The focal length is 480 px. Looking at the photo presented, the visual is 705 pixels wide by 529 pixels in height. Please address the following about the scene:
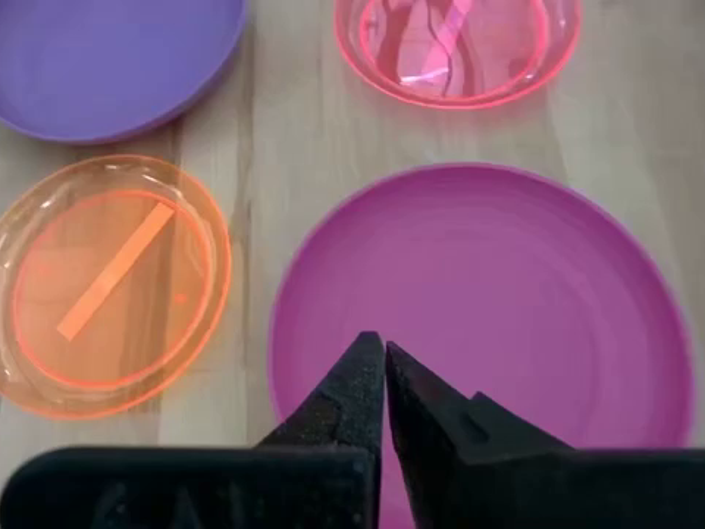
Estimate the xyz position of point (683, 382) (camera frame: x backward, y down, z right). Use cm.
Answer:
(-21.8, 5.3, 14.8)

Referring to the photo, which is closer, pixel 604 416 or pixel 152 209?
pixel 604 416

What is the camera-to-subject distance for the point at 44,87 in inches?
12.63

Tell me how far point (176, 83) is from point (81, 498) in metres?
0.33

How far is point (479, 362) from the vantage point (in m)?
0.24

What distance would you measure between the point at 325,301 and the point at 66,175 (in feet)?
0.62

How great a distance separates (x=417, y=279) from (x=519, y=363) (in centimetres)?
6.6

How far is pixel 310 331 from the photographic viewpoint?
24.4 centimetres

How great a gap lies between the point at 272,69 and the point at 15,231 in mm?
195

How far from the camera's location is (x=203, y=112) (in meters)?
0.31

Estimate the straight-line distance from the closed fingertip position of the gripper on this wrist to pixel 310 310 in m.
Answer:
0.14

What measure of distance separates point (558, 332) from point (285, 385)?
5.49 inches

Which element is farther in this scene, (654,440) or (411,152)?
(411,152)

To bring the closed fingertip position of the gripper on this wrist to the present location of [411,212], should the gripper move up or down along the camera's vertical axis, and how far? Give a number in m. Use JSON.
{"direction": "up", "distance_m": 0.048}

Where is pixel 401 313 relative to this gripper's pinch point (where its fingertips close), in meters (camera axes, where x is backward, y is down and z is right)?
(-0.143, 0.007, 0.020)

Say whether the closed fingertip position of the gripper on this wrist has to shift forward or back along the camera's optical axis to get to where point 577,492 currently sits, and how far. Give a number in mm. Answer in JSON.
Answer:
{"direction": "back", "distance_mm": 73}

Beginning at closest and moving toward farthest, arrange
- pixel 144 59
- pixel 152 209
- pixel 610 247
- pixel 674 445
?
pixel 674 445
pixel 610 247
pixel 152 209
pixel 144 59

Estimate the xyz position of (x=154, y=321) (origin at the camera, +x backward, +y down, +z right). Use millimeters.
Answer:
(-264, 32, -112)

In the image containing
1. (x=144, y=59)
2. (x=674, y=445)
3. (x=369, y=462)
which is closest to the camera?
(x=369, y=462)

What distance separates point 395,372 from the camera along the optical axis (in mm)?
87

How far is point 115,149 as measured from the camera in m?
0.31

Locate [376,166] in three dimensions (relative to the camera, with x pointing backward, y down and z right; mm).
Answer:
(-288, -59, 14)

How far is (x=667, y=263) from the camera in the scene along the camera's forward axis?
10.11 inches

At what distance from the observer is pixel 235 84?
12.48 inches

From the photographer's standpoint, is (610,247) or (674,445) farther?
(610,247)

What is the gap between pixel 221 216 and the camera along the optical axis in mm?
282

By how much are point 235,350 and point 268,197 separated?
0.09 metres
